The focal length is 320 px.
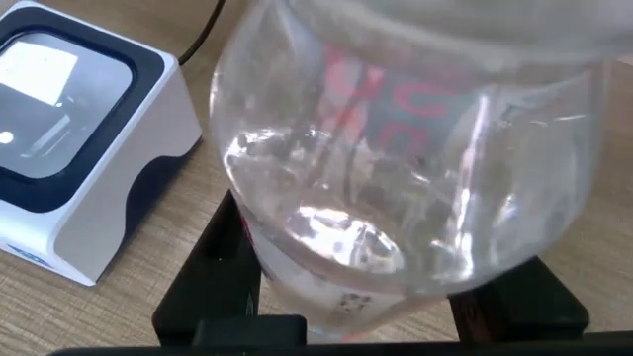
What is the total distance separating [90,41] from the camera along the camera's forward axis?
16.3 centimetres

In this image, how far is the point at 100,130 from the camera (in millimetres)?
147

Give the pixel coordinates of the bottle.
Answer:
[397, 178]

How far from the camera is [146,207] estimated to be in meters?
0.185

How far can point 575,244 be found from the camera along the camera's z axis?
8.85 inches

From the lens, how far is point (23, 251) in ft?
0.477

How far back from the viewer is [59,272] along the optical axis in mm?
156

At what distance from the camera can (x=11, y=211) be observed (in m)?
0.130
